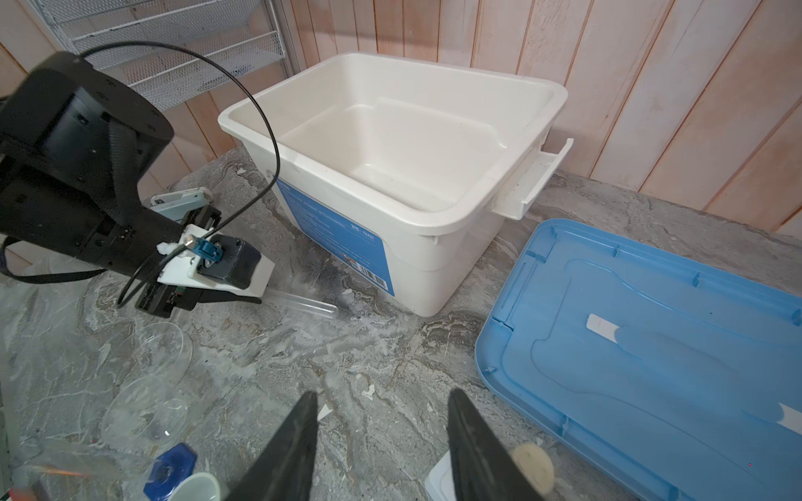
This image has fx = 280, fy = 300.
What's the distance from the claw tips to the blue lid at <651, 347>? [millimetres] 321 mm
Can you tell how far the white bin at <329, 178> is from the camera? [millimetres] 224 mm
which direction should the robot hand go, and how much, to face the white bin at <329, 178> straight on
[millimetres] left: 38 mm, then up: 31 mm
The distance from the gripper fingertips to the white rack at <435, 483> is what? [millimetres] 187 mm
